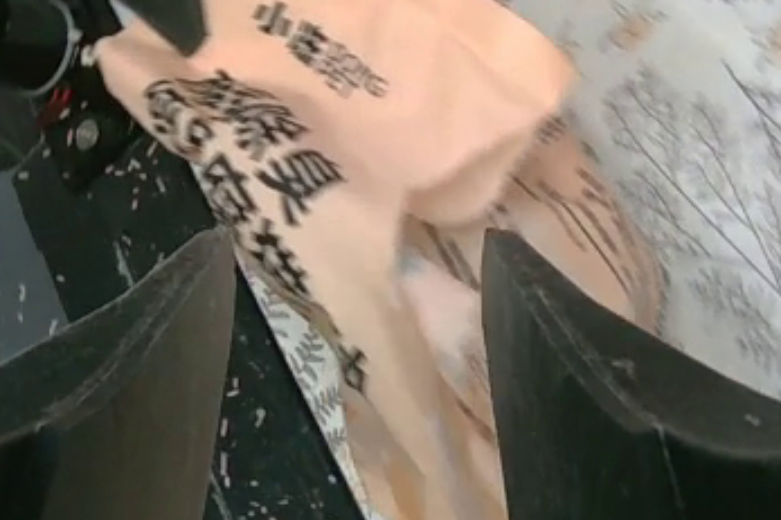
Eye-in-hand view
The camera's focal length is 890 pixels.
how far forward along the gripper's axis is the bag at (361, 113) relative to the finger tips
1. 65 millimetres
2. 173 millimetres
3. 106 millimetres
3
